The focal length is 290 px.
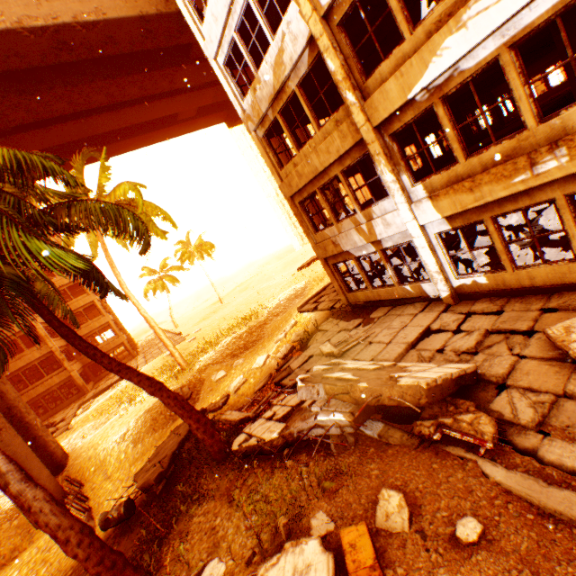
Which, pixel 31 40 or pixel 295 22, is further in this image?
pixel 31 40

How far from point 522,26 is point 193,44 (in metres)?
18.1

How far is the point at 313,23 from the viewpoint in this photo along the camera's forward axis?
7.56m

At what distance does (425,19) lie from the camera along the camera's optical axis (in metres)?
6.02

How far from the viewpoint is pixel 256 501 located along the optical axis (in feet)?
16.8

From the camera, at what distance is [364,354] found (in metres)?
8.95

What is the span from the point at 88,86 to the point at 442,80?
17.8 m

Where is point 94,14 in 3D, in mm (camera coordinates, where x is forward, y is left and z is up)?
(12445, 8381, 11804)

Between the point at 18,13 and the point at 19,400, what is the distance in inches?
695

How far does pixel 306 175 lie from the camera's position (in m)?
10.8

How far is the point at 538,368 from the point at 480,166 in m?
4.48

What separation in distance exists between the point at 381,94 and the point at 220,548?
1009cm

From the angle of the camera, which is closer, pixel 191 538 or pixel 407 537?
pixel 407 537

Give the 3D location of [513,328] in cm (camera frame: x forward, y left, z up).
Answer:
(643, -503, -91)

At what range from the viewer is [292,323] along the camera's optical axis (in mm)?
16828

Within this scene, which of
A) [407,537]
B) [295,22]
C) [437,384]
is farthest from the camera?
[295,22]

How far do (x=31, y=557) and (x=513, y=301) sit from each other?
18983 mm

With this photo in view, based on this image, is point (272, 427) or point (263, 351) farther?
point (263, 351)

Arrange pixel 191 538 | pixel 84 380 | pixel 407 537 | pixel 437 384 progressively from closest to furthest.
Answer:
1. pixel 407 537
2. pixel 437 384
3. pixel 191 538
4. pixel 84 380

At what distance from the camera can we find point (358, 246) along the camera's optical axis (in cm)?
1071

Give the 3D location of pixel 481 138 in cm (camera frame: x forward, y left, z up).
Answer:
(2002, -1342, 1041)

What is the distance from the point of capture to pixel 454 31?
564 cm

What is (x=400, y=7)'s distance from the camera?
245 inches
